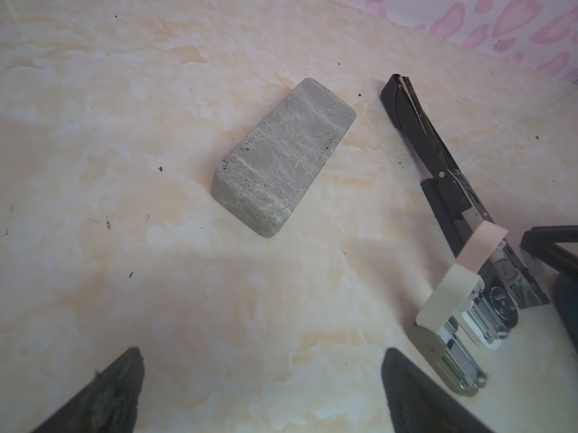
How big a vertical shift, in the gripper's frame, aims the gripper at the grey speckled block near 265,175? [cm] Number only. Use signs: + is down.
=> -3.0
If I wanted my jaws lined up with the grey speckled block near 265,175, how far would I slide sideways? [cm] Number only. Positive means right.
=> 0.7
What's the approach distance from the fingertips to the grey speckled block near 265,175? [cm] Number only.
=> 12.5
